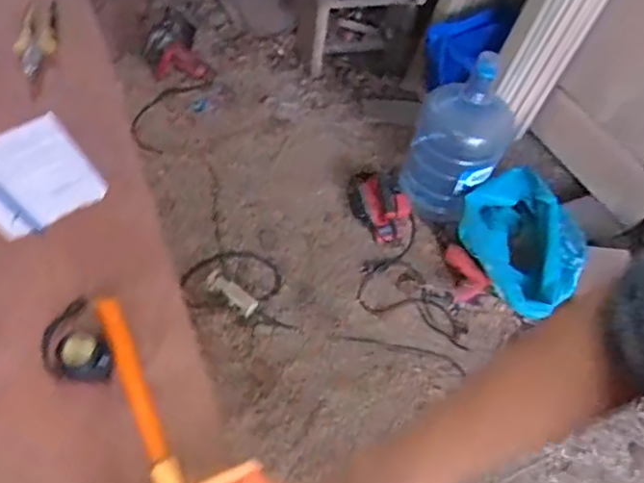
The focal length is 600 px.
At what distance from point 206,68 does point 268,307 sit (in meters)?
1.081

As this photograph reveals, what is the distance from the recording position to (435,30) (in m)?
1.971

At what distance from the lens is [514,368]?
1.558 ft

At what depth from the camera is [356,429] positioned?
1.536 meters

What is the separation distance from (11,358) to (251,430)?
867mm

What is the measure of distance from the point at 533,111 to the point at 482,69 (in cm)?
27.2

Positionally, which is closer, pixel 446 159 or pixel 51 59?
pixel 51 59

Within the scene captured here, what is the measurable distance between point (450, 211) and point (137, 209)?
125.8 cm

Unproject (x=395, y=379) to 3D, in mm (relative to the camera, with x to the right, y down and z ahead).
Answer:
(195, 373, 1630)

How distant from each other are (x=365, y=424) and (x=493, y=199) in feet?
2.450

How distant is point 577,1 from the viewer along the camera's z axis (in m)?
1.425

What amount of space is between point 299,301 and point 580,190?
1.038 metres

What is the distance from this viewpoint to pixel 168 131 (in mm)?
2175

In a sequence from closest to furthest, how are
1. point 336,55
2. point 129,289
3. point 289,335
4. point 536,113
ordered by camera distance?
point 129,289 < point 289,335 < point 536,113 < point 336,55

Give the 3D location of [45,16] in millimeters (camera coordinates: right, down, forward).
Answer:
(-499, -405, 1057)

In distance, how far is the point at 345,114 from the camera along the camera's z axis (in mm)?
2209

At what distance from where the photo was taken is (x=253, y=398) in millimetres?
1542

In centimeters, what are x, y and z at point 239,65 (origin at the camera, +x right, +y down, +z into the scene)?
(-35.8, -75.2, 256.3)

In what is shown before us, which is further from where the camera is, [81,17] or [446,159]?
[446,159]

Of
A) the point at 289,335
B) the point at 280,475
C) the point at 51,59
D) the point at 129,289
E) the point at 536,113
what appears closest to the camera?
the point at 129,289

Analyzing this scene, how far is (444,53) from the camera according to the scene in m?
2.035

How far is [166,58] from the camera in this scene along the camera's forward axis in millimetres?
2397
